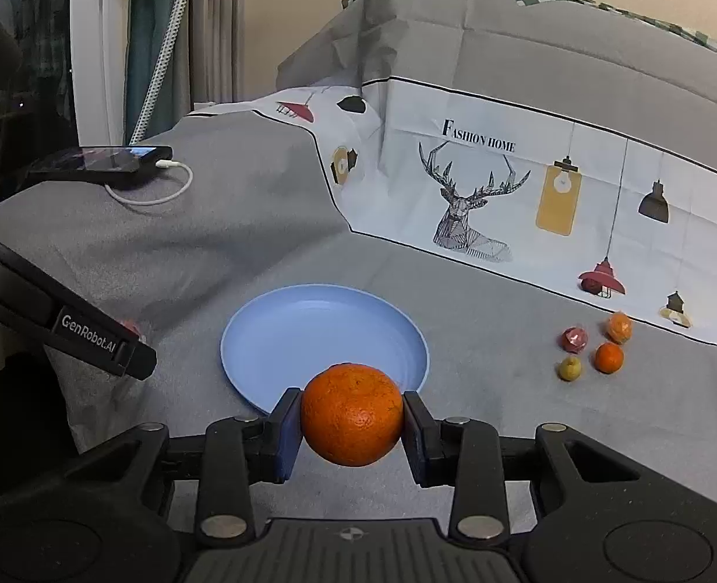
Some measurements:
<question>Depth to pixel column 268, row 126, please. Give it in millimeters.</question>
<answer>558 mm</answer>
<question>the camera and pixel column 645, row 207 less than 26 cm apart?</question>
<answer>no</answer>
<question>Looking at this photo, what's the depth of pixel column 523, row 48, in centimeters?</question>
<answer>63.0 cm</answer>
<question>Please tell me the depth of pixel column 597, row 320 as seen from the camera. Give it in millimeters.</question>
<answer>533 mm</answer>
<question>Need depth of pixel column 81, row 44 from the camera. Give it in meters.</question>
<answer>0.819 m</answer>
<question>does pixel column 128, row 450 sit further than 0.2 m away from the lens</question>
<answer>no</answer>
